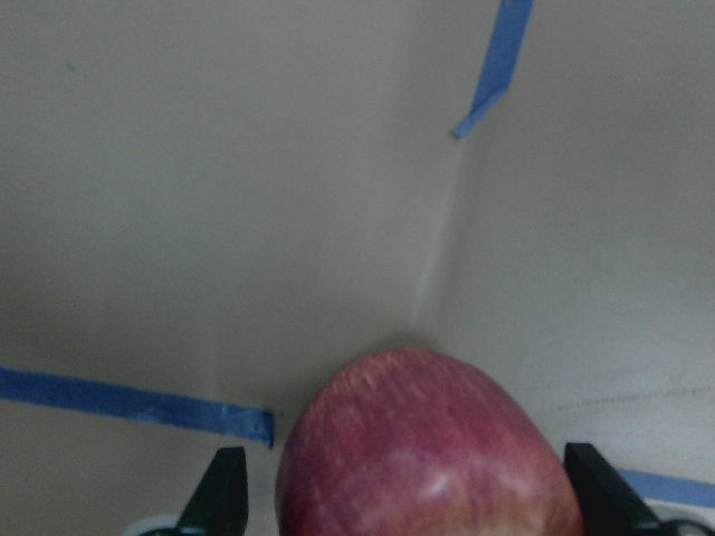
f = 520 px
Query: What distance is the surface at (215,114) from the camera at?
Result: 148 millimetres
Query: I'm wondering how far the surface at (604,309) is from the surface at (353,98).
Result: 112 millimetres
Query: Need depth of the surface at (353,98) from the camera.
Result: 154 millimetres
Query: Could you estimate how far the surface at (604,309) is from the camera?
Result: 181 millimetres
